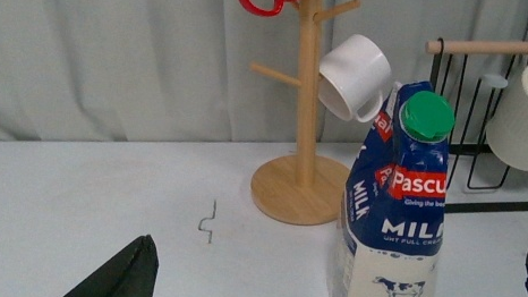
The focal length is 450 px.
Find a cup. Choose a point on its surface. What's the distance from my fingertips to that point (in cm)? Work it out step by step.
Where the fingertips would meet: pixel (332, 240), depth: about 10.2 cm
Cup: pixel (356, 69), depth: about 46.3 cm
Forward = object depth - fingertip depth = 46.3 - 10.2 = 36.1 cm
Right of the fingertips: about 5.6 cm
Down from the fingertips: about -9.8 cm
Straight-line distance = sqrt(forward^2 + right^2 + down^2) = sqrt(36.1^2 + 5.6^2 + (-9.8)^2) = 37.8 cm
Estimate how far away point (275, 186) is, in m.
0.525
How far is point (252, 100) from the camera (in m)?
0.575
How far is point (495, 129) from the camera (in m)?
0.487
